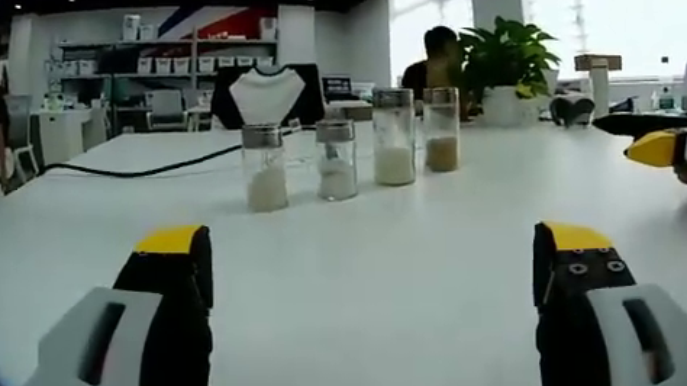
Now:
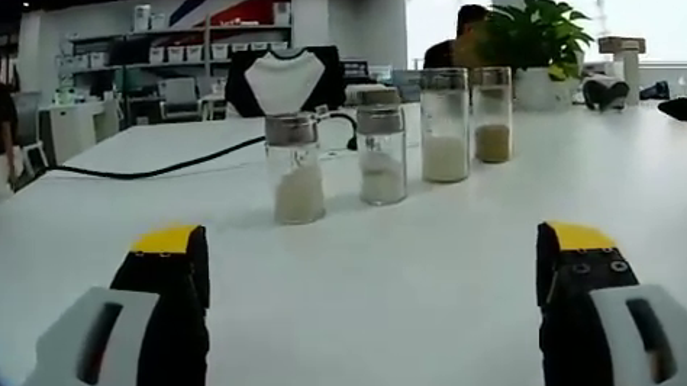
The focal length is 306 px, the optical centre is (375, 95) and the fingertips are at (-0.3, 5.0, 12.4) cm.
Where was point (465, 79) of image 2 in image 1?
[411, 98]
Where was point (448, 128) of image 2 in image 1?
[398, 140]
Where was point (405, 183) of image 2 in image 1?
[355, 183]
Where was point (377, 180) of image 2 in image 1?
[330, 179]
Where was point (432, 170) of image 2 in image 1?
[383, 175]
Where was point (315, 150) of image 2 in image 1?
[282, 154]
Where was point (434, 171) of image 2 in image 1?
[384, 176]
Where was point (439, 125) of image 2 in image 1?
[390, 137]
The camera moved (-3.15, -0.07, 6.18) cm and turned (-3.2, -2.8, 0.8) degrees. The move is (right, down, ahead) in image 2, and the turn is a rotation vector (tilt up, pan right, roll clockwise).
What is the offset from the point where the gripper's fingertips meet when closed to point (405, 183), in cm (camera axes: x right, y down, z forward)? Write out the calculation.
Same point in image 1: (355, 183)
Lens distortion: small
Without the rotation = (355, 183) rotated by (3.2, 2.8, -0.8) degrees = (371, 165)
Shift in x = 371 - 405 = -34 px
Pixels from centre = 371 - 375 = -4 px
Depth = (focal length * move right - pixels from centre * move ahead) / shift = (306 * (-3.15) - (-4) * 6.18) / (-34) = (-963.9 - (-24.72)) / (-34) = -939.18 / (-34) = 27.6 cm
Right of the camera ~ 2.8 cm
Down from the camera ~ 8.2 cm
From the fingertips = (right, down, depth) - fingertips = (2.8, 8.2, 27.6) - (-0.3, 5.0, 12.4) = (3.1, 3.2, 15.2) cm
Would the fingertips close on that exact spot? no
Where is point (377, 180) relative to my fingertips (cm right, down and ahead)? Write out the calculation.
Same point in image 1: (330, 179)
Lens distortion: too large to triangulate
Estimated depth ~ 26.3 cm
Right of the camera ~ 0.2 cm
Down from the camera ~ 7.5 cm
From the fingertips = (right, down, depth) - fingertips = (0.2, 7.5, 26.3) - (-0.3, 5.0, 12.4) = (0.5, 2.5, 13.9) cm
Would the fingertips close on that exact spot? no
